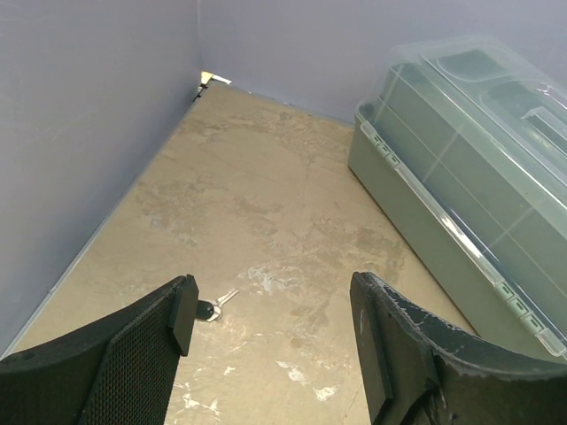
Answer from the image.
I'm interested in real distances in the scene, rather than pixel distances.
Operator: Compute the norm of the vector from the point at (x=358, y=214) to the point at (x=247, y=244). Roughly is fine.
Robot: 7 inches
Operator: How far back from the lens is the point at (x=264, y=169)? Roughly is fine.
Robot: 24 inches
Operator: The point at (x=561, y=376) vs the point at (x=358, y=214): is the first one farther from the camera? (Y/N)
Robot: N
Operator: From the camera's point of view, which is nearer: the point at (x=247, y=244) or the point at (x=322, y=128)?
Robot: The point at (x=247, y=244)
